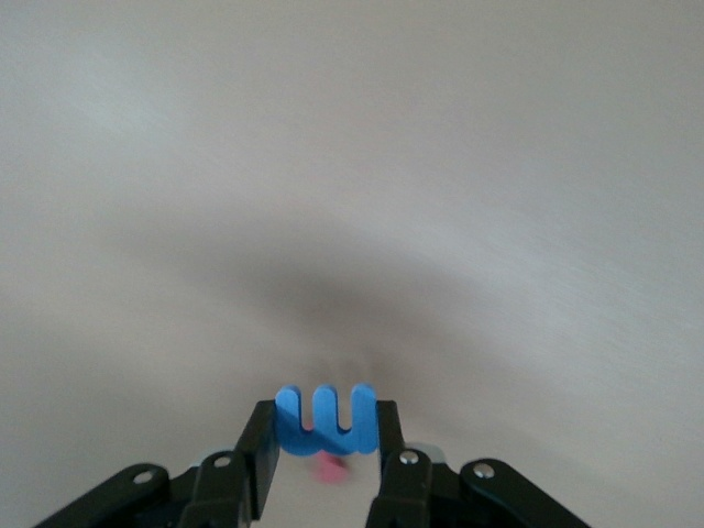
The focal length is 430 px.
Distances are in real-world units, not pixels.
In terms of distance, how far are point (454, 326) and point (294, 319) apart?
8.7cm

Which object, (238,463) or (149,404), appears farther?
(149,404)

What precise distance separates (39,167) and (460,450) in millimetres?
298

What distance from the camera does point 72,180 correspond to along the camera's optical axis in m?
0.257

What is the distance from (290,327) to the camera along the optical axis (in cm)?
23.6

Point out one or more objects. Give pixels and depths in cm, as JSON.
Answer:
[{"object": "dark red letter", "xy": [330, 471], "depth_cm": 22.5}]

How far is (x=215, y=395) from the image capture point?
238mm

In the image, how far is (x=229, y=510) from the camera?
0.089 m

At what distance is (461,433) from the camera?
8.64 inches

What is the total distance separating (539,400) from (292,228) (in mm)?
157

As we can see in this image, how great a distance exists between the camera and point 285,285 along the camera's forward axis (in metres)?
0.238

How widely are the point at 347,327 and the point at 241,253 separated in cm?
7.3

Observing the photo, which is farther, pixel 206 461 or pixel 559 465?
pixel 559 465

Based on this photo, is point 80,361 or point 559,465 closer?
point 559,465

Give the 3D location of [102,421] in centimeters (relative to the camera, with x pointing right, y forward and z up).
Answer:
(-14.7, 24.7, -9.1)

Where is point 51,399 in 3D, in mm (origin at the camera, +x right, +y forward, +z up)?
(-182, 253, -81)

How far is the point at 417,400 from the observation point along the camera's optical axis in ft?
0.737

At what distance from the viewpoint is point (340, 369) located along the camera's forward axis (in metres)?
0.230
